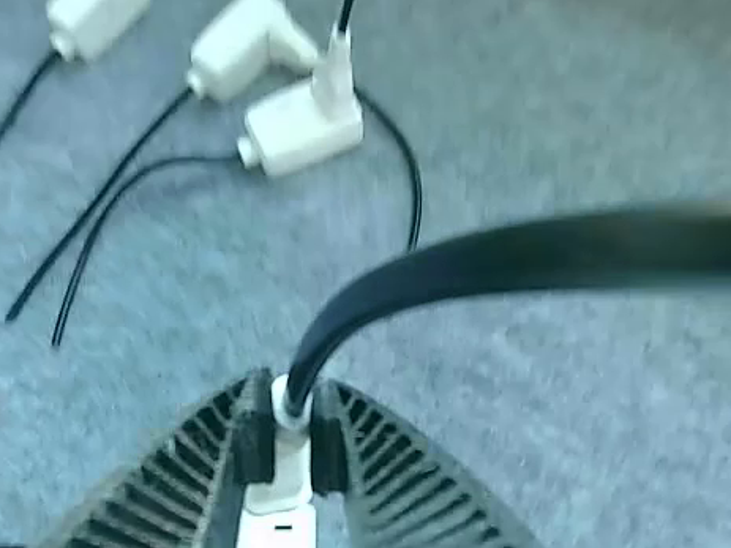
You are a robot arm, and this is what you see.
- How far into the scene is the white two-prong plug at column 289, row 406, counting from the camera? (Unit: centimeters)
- Roughly 12.0 cm
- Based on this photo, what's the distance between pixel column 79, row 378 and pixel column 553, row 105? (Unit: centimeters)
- Roughly 24.5 cm
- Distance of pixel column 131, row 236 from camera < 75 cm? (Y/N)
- Y
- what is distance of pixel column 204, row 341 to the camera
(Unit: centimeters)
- Roughly 30.0 cm
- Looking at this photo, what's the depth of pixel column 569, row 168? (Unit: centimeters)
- Roughly 32.5 cm
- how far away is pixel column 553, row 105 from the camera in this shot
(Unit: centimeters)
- Roughly 33.7 cm
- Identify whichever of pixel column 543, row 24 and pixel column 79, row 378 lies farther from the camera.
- Pixel column 543, row 24
